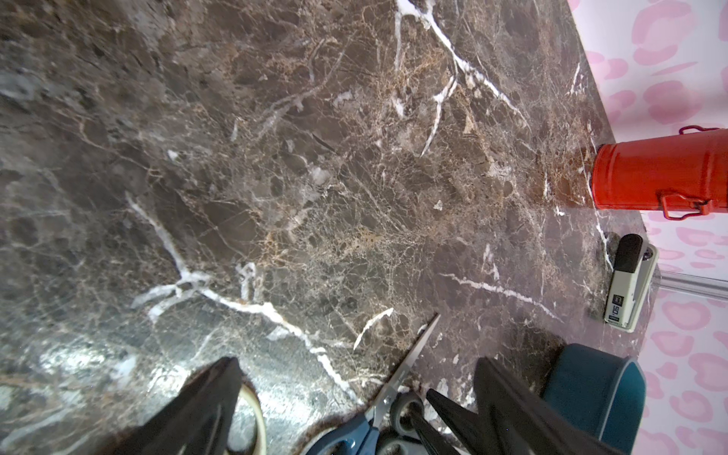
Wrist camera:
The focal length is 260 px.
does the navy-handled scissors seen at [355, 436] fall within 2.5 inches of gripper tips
no

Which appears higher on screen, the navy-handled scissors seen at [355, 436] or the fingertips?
the fingertips

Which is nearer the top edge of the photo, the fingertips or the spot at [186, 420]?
the fingertips

